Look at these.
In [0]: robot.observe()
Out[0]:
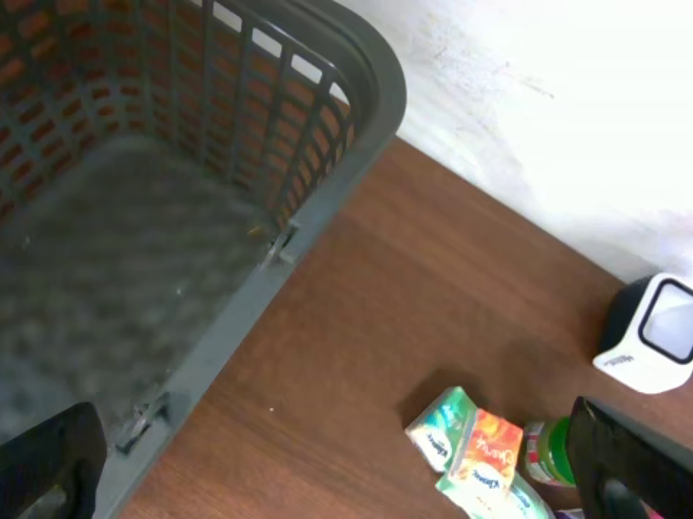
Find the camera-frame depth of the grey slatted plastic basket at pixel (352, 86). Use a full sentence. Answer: The depth of the grey slatted plastic basket at pixel (352, 86) is 31.4 cm.
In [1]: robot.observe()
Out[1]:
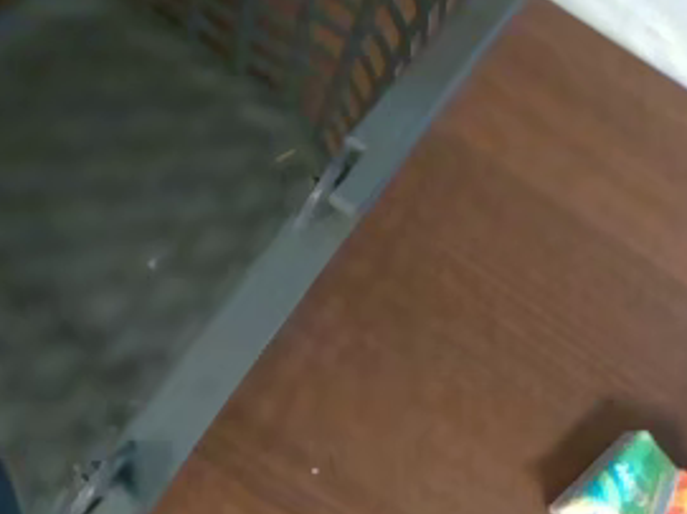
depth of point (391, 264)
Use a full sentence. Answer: Point (391, 264) appears at a camera distance of 53.2 cm.
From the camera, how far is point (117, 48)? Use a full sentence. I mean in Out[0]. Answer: The distance between the lens and point (117, 48) is 40.7 cm.
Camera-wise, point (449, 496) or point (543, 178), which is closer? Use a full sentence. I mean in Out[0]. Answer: When point (449, 496) and point (543, 178) are compared by distance to the camera, the closer is point (449, 496).
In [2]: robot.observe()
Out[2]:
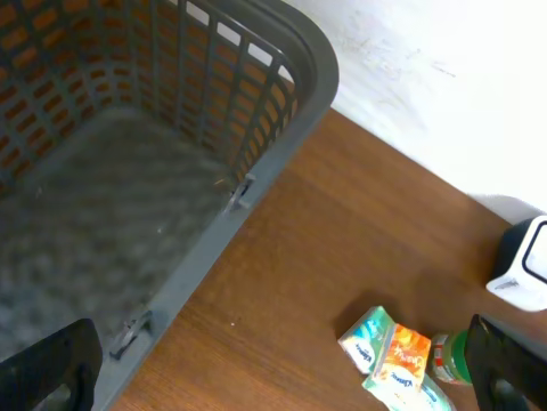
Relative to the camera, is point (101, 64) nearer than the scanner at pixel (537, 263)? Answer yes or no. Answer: yes
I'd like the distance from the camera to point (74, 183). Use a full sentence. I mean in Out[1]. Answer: Measured from the camera, point (74, 183) is 48.7 cm away.
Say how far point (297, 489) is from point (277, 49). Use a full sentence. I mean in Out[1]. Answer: The 3D distance between point (297, 489) and point (277, 49) comes to 25.1 cm.
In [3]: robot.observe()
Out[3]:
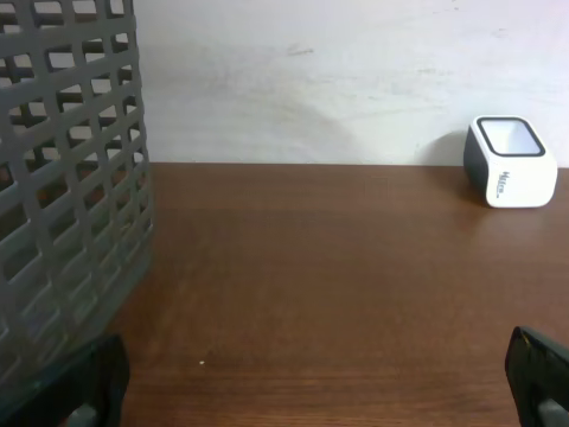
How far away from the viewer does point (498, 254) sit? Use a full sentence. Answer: Point (498, 254) has a depth from the camera of 39.7 cm.
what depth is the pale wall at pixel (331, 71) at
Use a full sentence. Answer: The z-distance from the camera to the pale wall at pixel (331, 71) is 55.9 cm.
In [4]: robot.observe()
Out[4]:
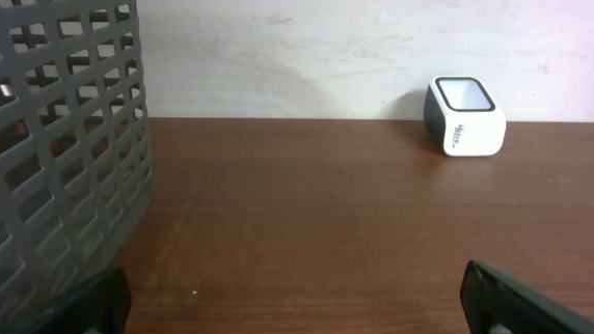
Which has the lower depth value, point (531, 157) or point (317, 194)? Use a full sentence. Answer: Of the two, point (531, 157) and point (317, 194), the one nearest the camera is point (317, 194).
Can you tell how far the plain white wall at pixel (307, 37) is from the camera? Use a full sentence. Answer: The plain white wall at pixel (307, 37) appears at a camera distance of 56.0 cm.
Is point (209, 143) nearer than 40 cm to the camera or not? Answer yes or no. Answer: no
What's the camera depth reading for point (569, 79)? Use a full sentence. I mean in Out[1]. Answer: The estimated depth of point (569, 79) from the camera is 59.9 cm.
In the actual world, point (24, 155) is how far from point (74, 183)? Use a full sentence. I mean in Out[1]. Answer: Going straight from point (24, 155) to point (74, 183) covers 3.3 cm.
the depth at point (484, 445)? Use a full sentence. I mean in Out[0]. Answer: Point (484, 445) is at a depth of 45.7 cm.
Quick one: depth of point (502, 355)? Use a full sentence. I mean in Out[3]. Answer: Seen from the camera, point (502, 355) lies at a depth of 28.7 cm.
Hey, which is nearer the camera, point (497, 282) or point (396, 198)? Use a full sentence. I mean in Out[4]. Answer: In the comparison between point (497, 282) and point (396, 198), the closer to the camera is point (497, 282).
